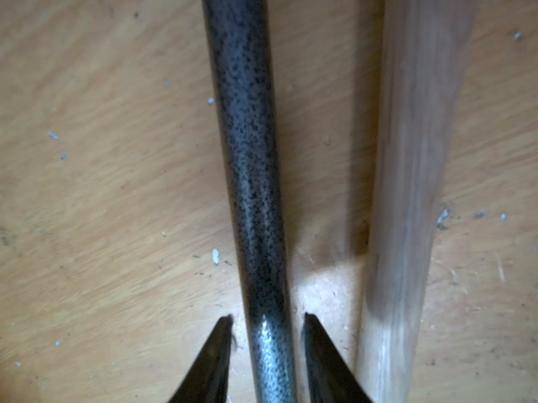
**Question:** sideways and vertical correction to aim the gripper at the wooden handle at pixel (413,175), in inches? A rough figure will do. Reply in plain English.
**Answer:** Slide 2 in right and 2 in up.

